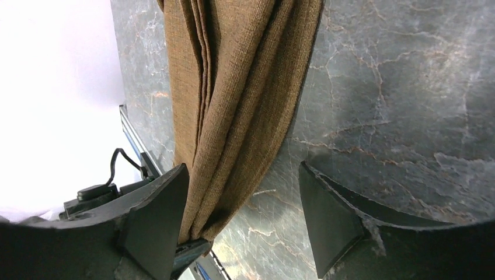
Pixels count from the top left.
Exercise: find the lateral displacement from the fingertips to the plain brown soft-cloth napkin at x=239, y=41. left: 0.002m
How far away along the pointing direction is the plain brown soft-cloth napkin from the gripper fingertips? roughly 0.046m
